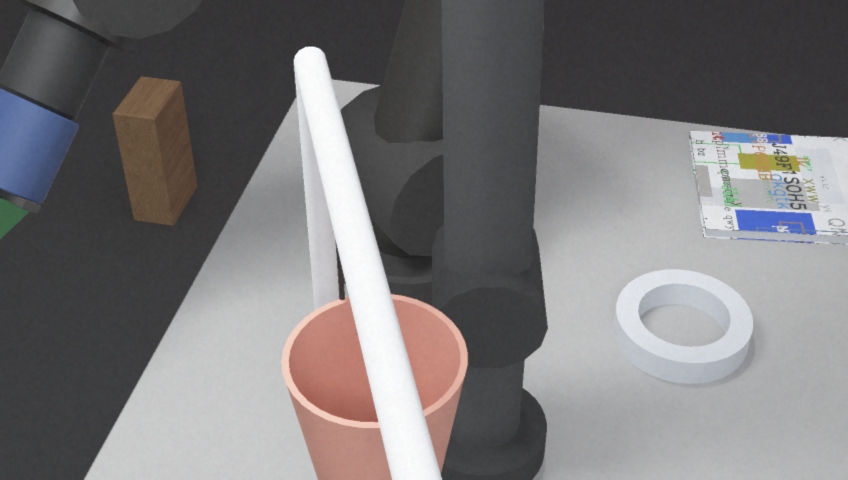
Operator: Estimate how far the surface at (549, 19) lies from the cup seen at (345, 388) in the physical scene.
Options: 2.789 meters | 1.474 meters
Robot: 2.789 meters
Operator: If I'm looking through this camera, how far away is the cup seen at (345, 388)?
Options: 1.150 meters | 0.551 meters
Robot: 0.551 meters
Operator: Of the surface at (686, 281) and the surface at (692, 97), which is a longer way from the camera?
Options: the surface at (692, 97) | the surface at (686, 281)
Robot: the surface at (692, 97)
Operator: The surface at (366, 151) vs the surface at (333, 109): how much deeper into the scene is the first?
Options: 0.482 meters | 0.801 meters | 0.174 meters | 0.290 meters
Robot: 0.482 meters
